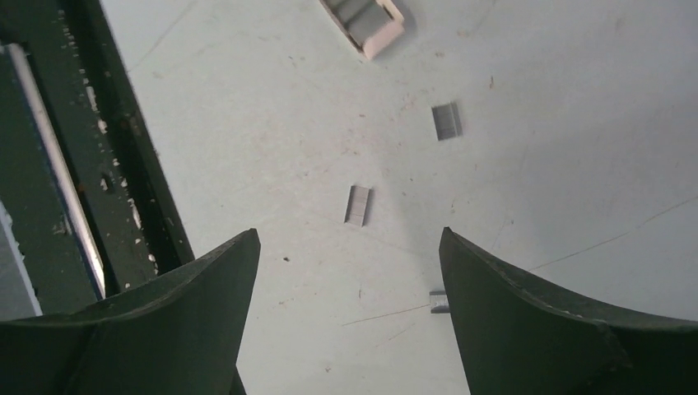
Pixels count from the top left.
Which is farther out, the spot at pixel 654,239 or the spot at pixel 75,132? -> spot at pixel 75,132
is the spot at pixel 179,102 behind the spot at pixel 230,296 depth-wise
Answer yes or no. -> yes
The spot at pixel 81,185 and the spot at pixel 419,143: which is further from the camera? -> spot at pixel 81,185
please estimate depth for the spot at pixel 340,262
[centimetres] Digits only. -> 25.0
